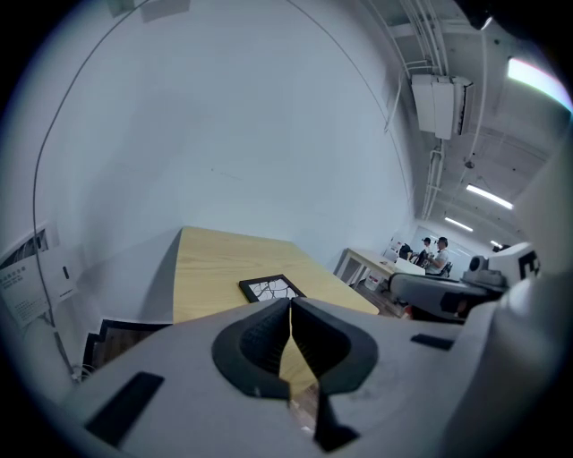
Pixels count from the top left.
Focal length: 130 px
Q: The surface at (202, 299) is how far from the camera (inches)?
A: The depth is 8.9in.
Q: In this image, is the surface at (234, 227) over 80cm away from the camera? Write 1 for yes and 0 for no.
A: 0
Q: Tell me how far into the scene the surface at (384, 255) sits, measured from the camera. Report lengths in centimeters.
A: Approximately 266.2cm.
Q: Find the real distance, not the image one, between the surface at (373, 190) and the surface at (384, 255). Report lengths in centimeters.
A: My estimate is 218.7cm.
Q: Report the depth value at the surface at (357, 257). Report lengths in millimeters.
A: I'd estimate 1224mm.
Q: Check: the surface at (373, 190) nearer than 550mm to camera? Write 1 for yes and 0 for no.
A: 0
